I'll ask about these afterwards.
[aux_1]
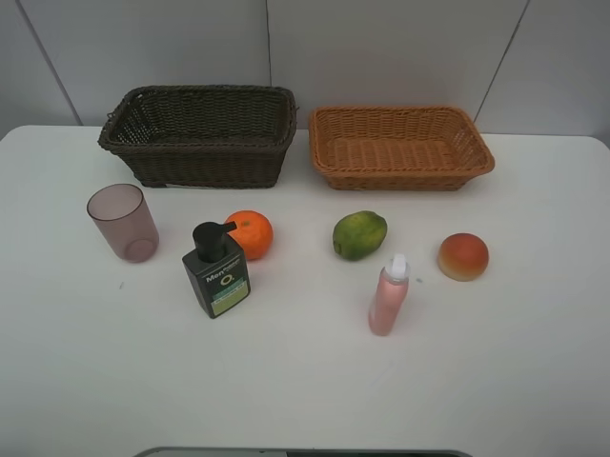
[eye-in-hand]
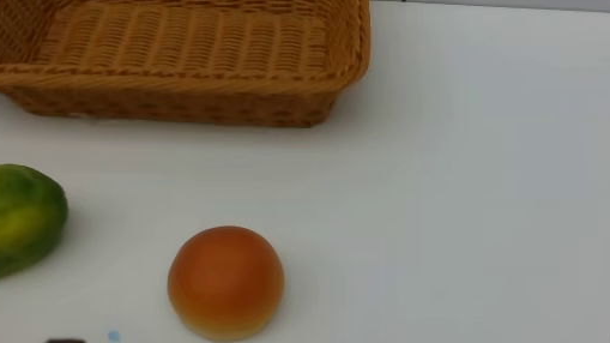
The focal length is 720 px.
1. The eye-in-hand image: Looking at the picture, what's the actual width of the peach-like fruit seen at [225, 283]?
About 64 millimeters, judging by the image.
